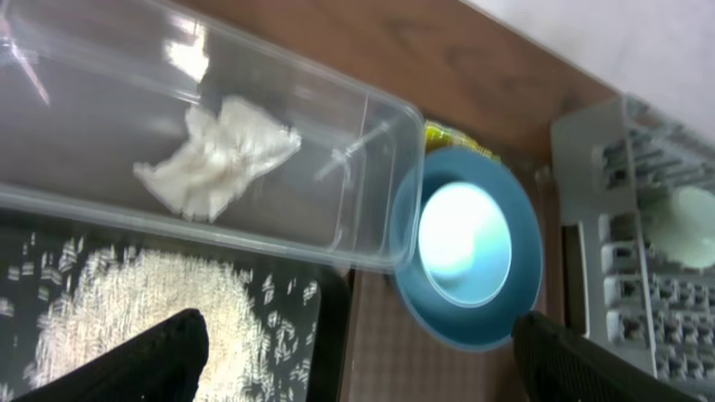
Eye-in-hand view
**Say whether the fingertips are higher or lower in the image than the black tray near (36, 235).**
Lower.

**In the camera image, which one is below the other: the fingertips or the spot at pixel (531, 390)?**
The spot at pixel (531, 390).

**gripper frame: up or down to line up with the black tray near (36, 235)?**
Down.

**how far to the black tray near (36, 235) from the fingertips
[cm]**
About 26.6 centimeters.

